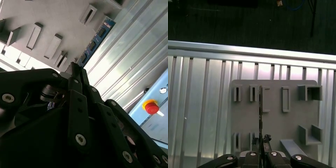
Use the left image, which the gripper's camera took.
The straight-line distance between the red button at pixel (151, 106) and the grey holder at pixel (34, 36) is 31.6cm.
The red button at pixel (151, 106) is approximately 2.9cm in width.
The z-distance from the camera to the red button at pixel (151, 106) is 33.1cm.
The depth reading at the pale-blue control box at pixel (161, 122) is 38.5cm.
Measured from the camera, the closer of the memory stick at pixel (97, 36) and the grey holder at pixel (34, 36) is the memory stick.
